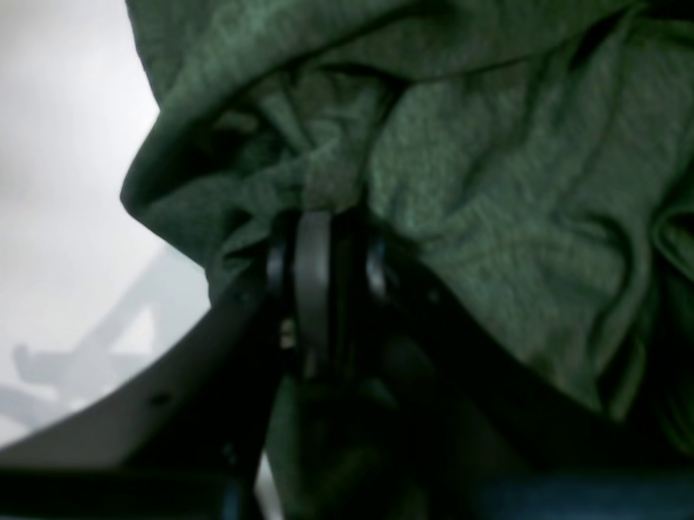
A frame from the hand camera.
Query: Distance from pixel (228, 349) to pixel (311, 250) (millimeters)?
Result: ~34 mm
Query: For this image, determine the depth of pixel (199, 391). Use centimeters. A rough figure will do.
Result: ~6 cm
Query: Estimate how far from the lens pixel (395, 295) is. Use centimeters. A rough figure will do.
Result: ~8 cm
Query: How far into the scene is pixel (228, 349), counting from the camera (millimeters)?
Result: ~68 mm
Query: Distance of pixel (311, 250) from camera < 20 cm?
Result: yes
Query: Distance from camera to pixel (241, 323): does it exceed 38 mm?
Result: yes
